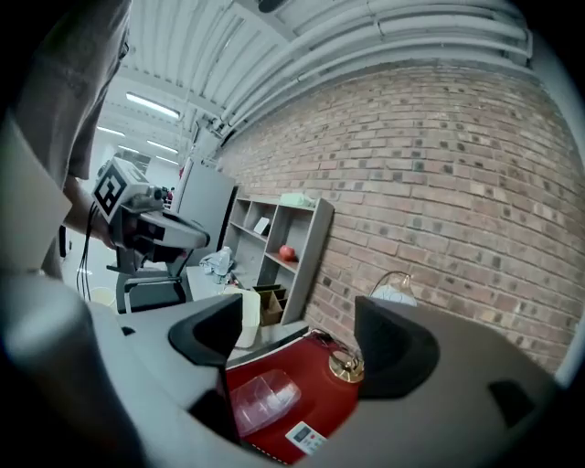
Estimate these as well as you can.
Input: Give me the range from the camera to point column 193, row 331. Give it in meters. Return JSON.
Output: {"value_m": 0.040}
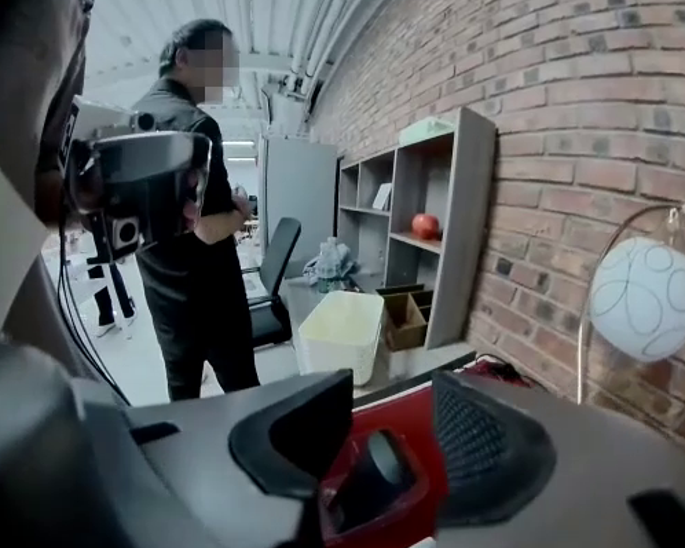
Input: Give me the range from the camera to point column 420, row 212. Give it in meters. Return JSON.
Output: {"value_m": 0.654}
